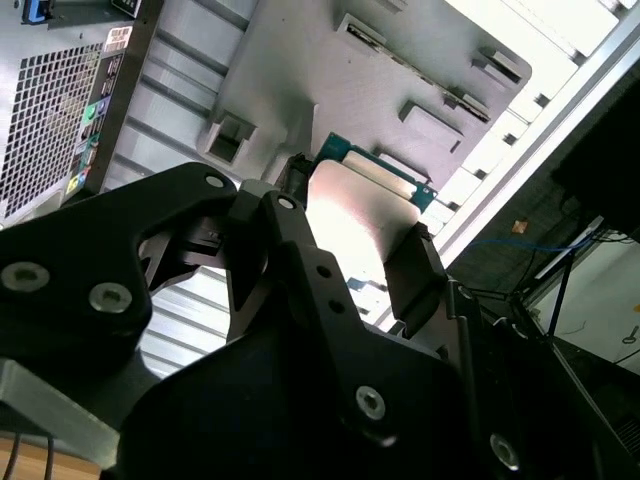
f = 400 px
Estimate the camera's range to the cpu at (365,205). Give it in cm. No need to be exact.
Approx. 15 cm

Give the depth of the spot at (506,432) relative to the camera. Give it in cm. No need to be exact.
Approx. 7 cm

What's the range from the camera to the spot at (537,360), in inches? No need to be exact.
Approx. 4 in

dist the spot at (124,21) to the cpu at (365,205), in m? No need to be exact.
Approx. 0.25 m

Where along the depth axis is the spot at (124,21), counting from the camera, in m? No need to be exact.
Approx. 0.28 m

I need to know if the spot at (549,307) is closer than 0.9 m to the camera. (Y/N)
N

